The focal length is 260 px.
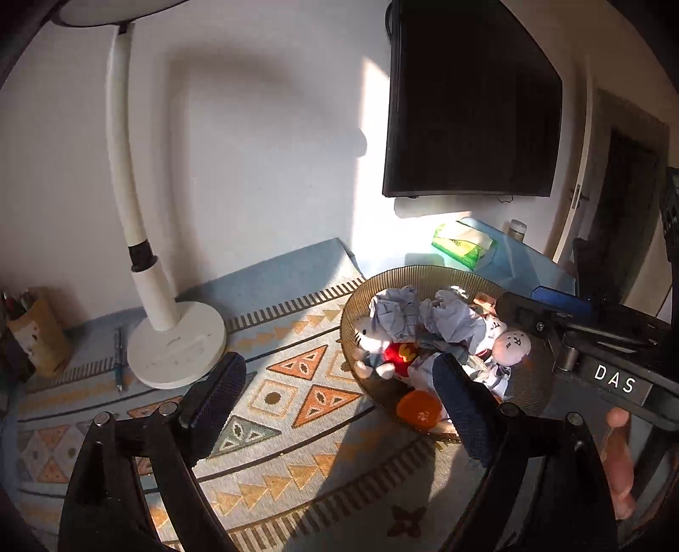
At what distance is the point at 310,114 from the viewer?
0.345 m

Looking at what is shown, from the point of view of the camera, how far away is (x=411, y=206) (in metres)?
0.559

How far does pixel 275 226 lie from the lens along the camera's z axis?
42.3cm

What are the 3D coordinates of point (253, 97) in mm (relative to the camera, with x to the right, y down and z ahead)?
(-118, -266, 289)

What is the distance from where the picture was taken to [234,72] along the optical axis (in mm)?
253

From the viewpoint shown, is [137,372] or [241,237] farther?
[241,237]

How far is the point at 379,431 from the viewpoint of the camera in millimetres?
241

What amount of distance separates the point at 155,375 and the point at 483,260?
64.7 centimetres

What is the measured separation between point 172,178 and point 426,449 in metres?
0.462

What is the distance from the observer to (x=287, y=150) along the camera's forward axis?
0.363 meters

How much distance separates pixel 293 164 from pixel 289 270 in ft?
0.590

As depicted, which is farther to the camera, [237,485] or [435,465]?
[435,465]

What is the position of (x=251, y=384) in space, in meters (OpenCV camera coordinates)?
(-0.101, 0.120, 0.283)

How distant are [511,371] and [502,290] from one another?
139mm

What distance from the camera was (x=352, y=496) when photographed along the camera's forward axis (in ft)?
0.594

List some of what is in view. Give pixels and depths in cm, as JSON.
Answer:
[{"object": "desk", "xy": [297, 446], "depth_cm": 22.4}]

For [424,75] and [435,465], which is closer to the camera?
[435,465]

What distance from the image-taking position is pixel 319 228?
0.469 meters
